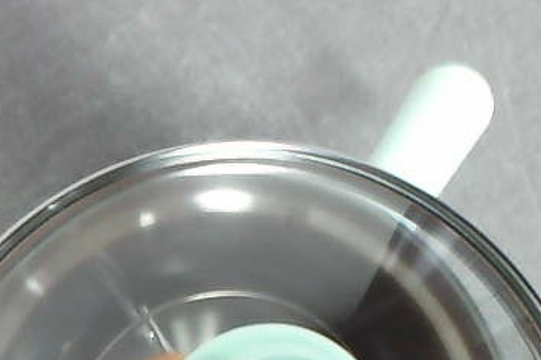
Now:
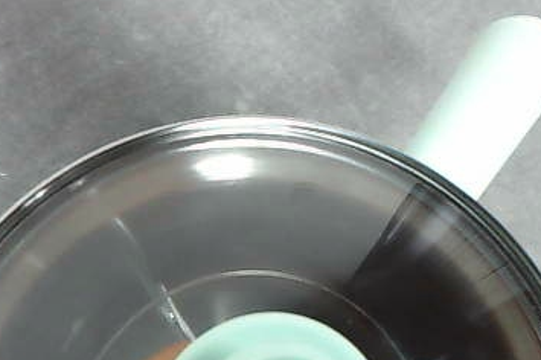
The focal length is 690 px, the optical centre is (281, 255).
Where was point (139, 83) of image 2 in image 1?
[117, 122]
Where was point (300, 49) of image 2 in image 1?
[265, 91]
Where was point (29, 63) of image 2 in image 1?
[14, 104]
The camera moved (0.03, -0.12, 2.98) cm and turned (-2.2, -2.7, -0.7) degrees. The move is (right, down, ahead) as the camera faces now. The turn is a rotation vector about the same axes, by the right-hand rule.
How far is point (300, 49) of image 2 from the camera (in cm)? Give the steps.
Same point in image 1: (265, 91)
Lens distortion: small
Corrected for the turn = (265, 91) rotated by (2.2, 2.7, 0.7) degrees = (300, 63)
Parallax in y = 63 - 49 = 14 px
Pixels from centre = 63 - 255 = -192 px
Depth = (focal length × move down - pixels from centre × move ahead) / parallax = (690 × (-0.12) - (-192) × 2.98) / 14 = (-82.8 - (-572.16)) / 14 = 489.36 / 14 = 35.0 cm
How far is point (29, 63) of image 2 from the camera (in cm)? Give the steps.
Same point in image 1: (14, 104)
Lens distortion: small
Corrected for the turn = (14, 104) rotated by (2.2, 2.7, 0.7) degrees = (50, 76)
Parallax in x = 50 - 29 = 21 px
Pixels from centre = 50 - 281 = -231 px
Depth = (focal length × move right - pixels from centre × move ahead) / parallax = (690 × 0.03 - (-231) × 2.98) / 21 = (20.7 - (-688.38)) / 21 = 709.08 / 21 = 33.8 cm
